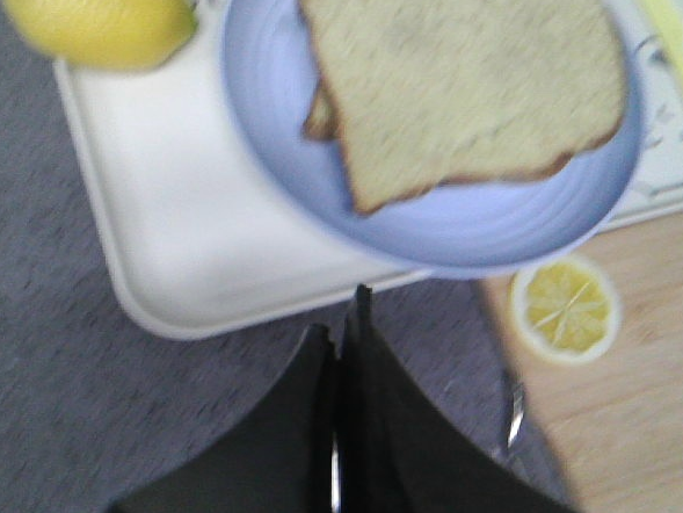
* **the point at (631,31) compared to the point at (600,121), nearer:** point at (600,121)
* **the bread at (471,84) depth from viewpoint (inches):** 10
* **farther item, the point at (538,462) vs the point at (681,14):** point at (681,14)
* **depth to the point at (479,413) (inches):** 11
